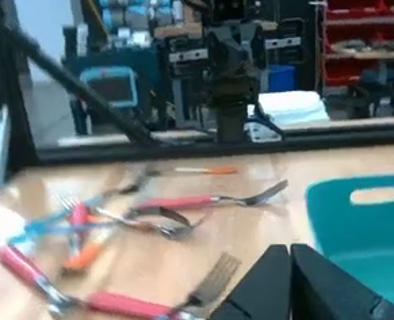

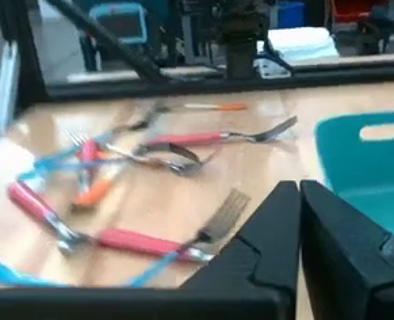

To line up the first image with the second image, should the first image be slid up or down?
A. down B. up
B. up
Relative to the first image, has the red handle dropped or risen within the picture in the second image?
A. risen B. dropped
A. risen
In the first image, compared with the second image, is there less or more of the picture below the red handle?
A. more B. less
B. less
